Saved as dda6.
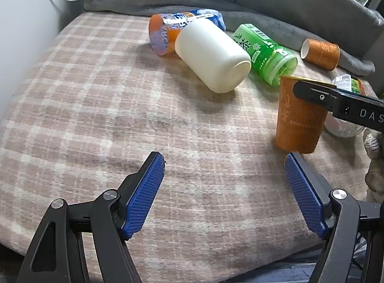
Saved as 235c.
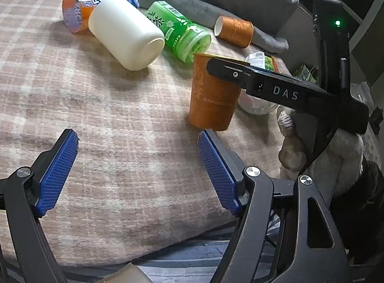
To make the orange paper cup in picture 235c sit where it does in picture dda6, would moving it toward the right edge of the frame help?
Yes.
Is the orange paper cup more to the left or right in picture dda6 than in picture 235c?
Right.
